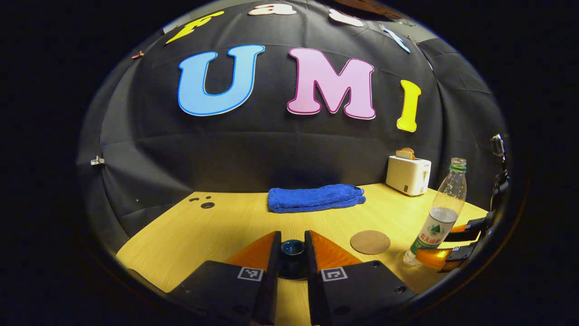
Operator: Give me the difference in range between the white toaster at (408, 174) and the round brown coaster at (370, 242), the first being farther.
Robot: 0.184m.
